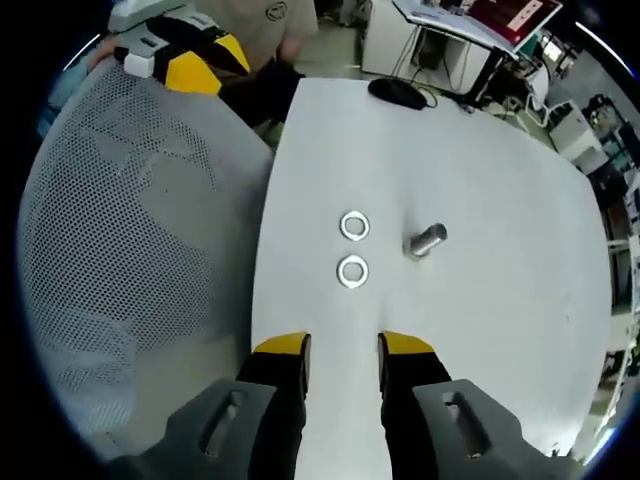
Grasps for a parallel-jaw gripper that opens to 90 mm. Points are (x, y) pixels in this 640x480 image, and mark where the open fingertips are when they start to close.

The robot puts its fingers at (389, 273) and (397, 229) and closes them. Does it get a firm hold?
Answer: No

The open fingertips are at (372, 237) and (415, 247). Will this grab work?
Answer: No

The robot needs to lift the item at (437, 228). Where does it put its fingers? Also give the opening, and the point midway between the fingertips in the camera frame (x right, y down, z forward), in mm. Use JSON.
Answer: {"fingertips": [[409, 228], [440, 256]], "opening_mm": 46, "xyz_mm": [94, 2, 206]}

